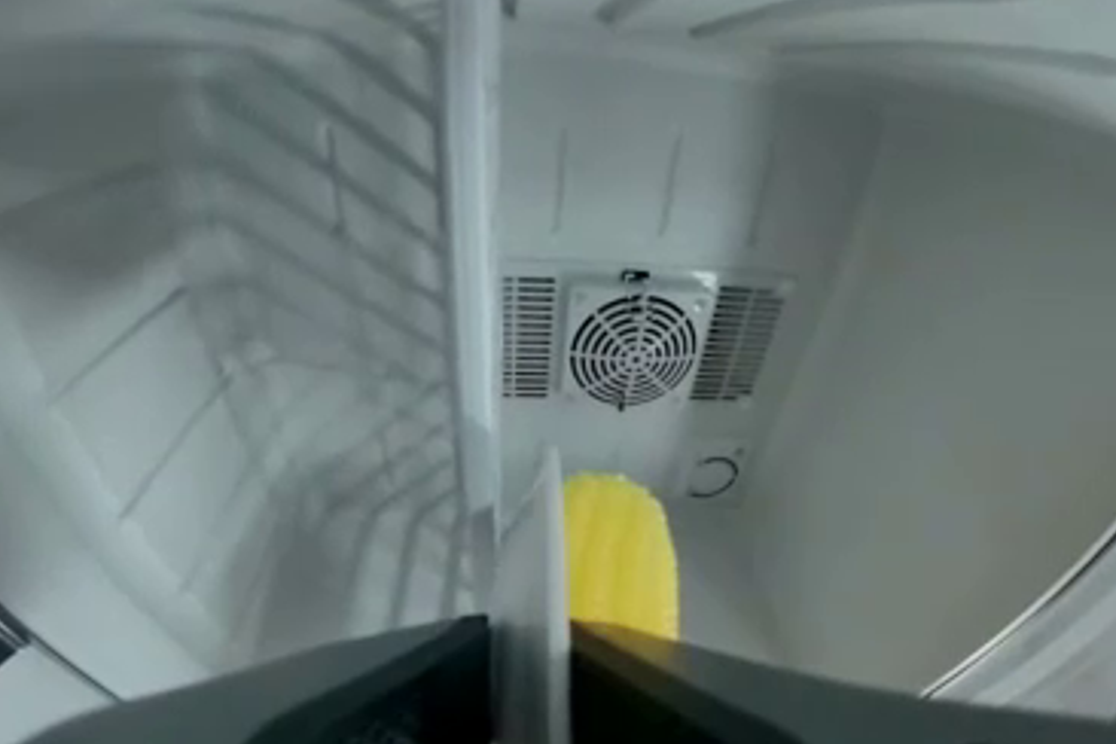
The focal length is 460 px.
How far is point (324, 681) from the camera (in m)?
0.065
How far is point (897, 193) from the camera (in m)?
0.201
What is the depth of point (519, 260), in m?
0.251
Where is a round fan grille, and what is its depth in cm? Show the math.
Pixel: (632, 349)
Edges: (572, 365), (697, 334)
Span in the image = √((697 − 572)² + (365 − 334)²) = 129 px
Physical span ≈ 7.9 cm
Distance from the camera = focal length × physical span / span in the image = 460 × 7.9 / 129 = 28.2 cm
